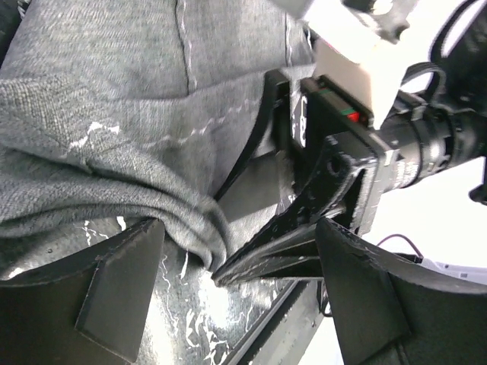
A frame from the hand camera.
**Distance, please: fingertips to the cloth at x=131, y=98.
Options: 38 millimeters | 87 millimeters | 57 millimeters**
87 millimeters

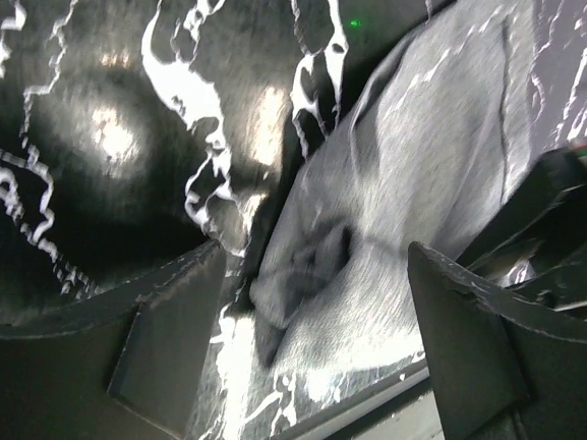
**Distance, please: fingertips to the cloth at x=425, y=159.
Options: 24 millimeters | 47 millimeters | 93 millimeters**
93 millimeters

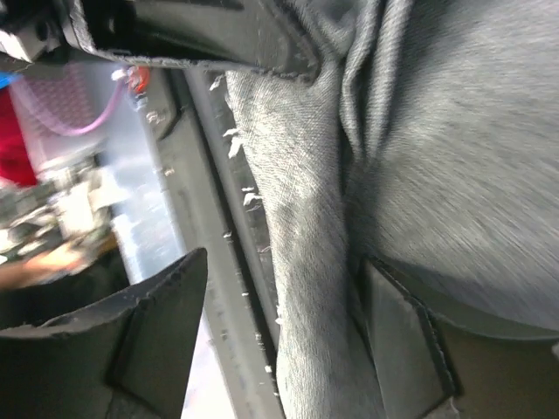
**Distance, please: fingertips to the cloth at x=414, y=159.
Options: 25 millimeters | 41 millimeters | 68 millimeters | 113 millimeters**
68 millimeters

